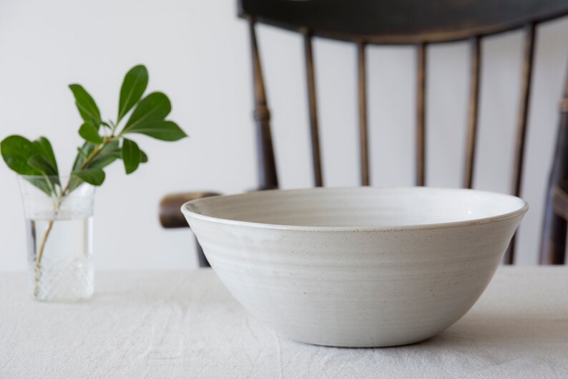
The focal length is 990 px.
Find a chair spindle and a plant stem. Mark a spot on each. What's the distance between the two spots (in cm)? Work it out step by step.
Chair spindle: pixel (523, 121), depth ≈ 136.2 cm
Plant stem: pixel (56, 210), depth ≈ 93.0 cm
Offset in the image plane ≈ 55.4 cm
Depth offset = 136.2 - 93.0 = 43.2 cm
Total distance = √(offset in the image plane² + depth offset²) = √(55.4² + 43.2²) = 70.3 cm
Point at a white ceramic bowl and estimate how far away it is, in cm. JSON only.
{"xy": [356, 258], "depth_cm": 69.2}
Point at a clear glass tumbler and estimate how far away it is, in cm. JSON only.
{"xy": [59, 237], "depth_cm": 93.0}
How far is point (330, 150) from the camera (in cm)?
167.5
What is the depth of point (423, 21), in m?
1.406
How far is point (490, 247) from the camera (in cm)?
71.8
